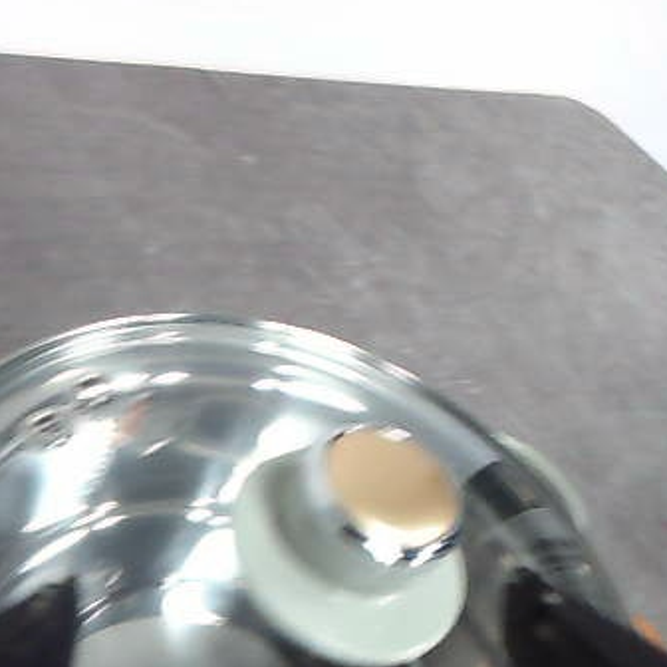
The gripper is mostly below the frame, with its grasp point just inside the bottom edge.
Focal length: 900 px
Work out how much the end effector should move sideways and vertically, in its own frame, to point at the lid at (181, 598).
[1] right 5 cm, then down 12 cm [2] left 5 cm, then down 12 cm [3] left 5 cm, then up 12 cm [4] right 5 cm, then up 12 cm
2
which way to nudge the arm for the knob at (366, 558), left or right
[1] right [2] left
1
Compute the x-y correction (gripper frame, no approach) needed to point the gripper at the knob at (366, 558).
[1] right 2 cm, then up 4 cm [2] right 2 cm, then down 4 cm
2
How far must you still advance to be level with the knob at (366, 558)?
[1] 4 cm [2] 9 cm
2
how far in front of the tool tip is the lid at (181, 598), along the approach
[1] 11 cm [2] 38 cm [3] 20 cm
3
